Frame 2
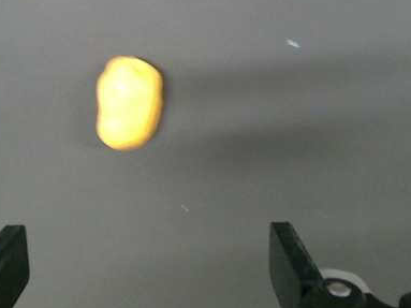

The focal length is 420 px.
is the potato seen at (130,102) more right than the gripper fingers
no

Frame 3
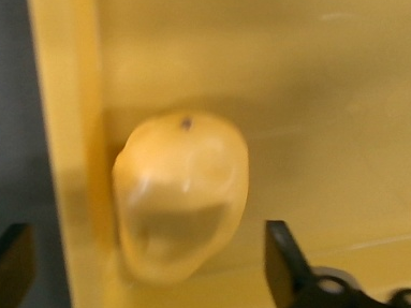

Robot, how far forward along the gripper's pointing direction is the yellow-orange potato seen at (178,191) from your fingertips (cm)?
roughly 3.4 centimeters

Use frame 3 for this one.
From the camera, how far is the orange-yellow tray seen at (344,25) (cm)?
roughly 21.7 centimeters

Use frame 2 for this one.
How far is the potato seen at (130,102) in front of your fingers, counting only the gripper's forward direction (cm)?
roughly 24.0 centimeters

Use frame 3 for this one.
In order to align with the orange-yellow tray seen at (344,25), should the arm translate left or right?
right

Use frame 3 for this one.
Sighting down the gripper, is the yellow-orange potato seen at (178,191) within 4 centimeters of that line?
yes

